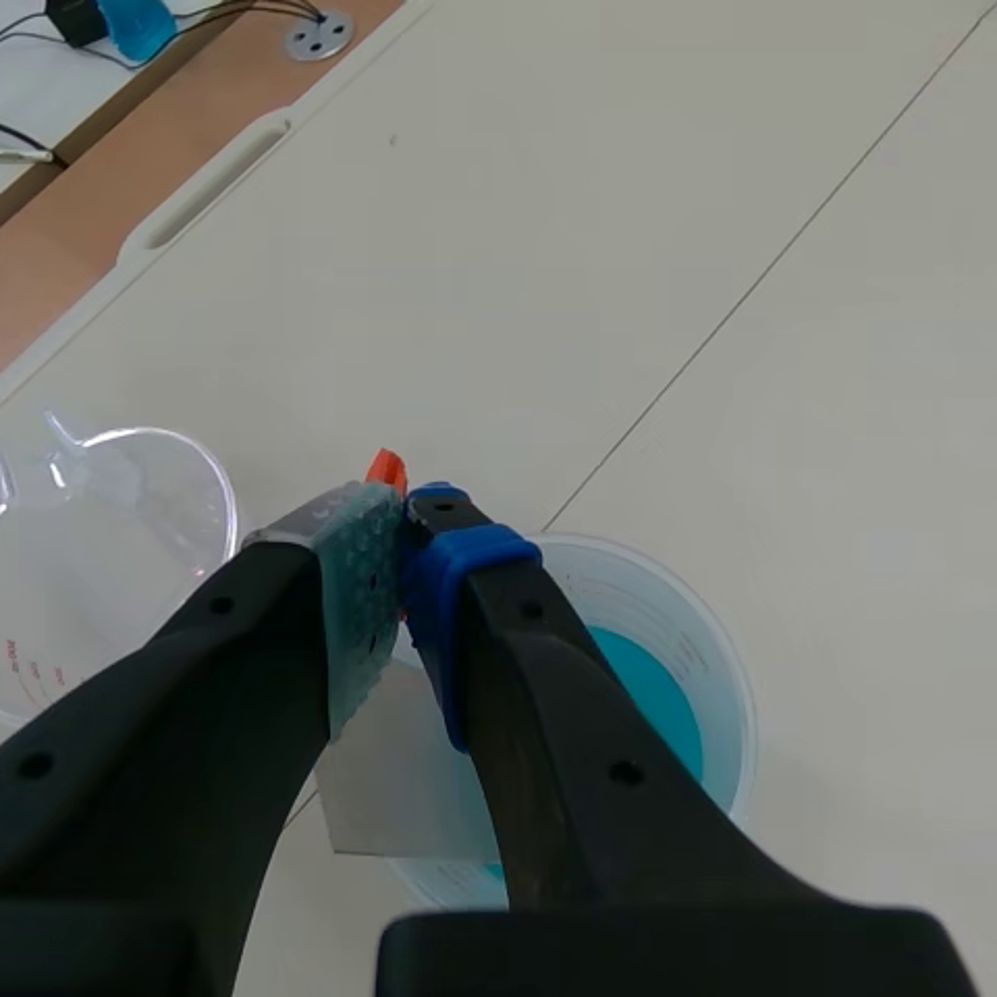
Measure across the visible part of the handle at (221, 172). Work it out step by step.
True size ≈ 12.7 cm
Opposite edges: (120, 263), (290, 111)
Size in pixels = sqrt((290 - 120)^2 + (263 - 111)^2) = 228 px
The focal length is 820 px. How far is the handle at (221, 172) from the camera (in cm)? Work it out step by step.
Distance from the camera = focal length * true size / size in pixels = 820 * 12.7 / 228 = 45.7 cm
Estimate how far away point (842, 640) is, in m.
0.262
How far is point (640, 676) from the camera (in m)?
0.230
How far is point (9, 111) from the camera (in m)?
0.872
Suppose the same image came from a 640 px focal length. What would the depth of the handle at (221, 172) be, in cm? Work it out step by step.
Distance from the camera = focal length * true size / size in pixels = 640 * 12.7 / 228 = 35.6 cm
